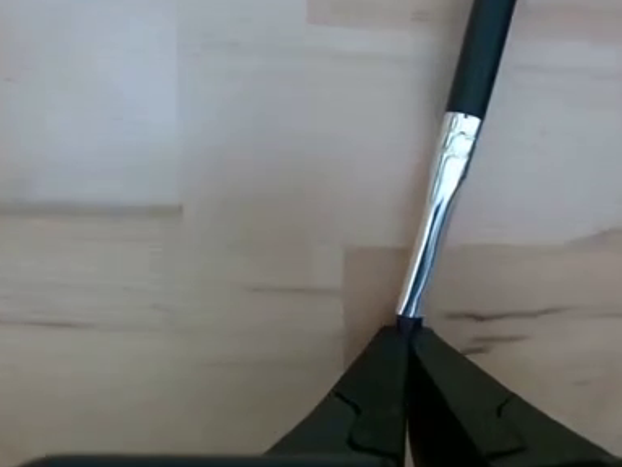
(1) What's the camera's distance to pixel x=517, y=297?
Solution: 4.4 in
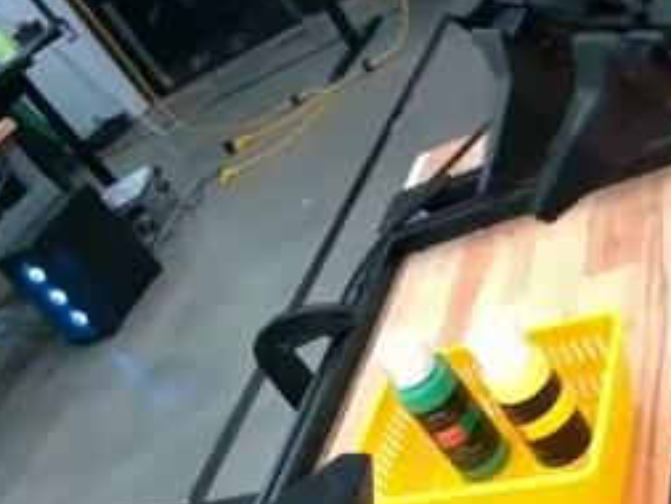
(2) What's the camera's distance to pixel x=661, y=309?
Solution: 19.8 in
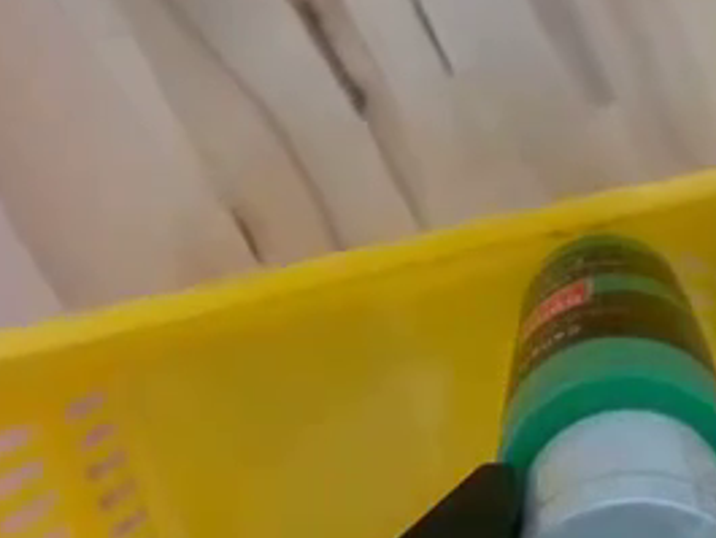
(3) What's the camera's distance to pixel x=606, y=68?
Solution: 7.5 in
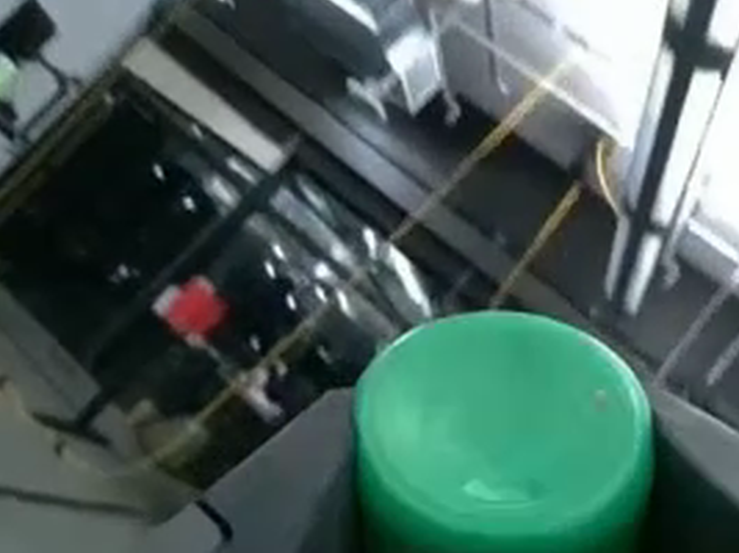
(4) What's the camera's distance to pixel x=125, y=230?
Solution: 220.8 in
